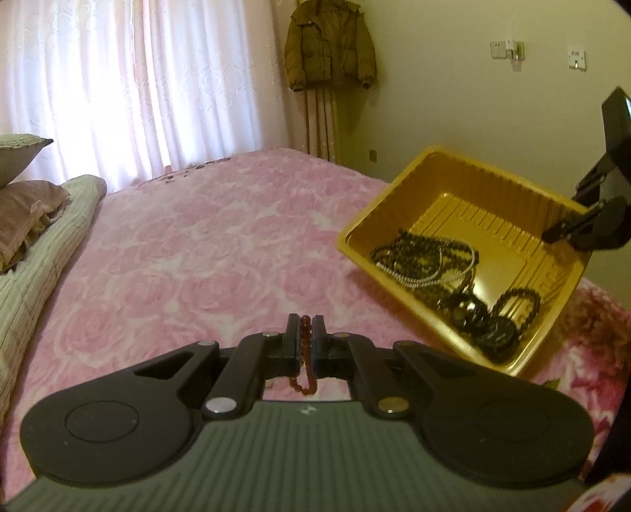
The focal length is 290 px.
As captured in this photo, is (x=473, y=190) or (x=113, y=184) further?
(x=113, y=184)

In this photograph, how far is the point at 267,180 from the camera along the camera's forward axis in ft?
2.954

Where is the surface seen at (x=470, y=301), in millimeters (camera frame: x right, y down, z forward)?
(169, 55, 268)

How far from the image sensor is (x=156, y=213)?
775mm

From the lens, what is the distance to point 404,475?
0.038m

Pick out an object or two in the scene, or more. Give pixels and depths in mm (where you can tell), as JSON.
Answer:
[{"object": "red-brown bead bracelet", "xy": [308, 390]}, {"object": "brown jacket", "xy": [329, 43], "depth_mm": 1552}, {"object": "folded quilt", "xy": [35, 236]}, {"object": "pink rose bedspread", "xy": [205, 252], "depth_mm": 521}]

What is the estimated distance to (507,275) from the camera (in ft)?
0.932

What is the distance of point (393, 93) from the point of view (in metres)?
1.610

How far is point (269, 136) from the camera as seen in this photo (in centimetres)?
186.5

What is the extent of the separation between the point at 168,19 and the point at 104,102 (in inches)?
25.35

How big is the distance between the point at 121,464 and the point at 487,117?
1536 millimetres

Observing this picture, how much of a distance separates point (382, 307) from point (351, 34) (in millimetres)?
1923

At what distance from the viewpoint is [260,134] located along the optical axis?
182.9 centimetres

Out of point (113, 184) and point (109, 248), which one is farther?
point (113, 184)

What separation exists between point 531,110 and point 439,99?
0.554 m

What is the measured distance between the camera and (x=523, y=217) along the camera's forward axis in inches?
11.38

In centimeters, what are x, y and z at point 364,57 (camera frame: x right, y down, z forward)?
(36.5, -123.5, 158.0)

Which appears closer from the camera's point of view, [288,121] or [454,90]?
[454,90]
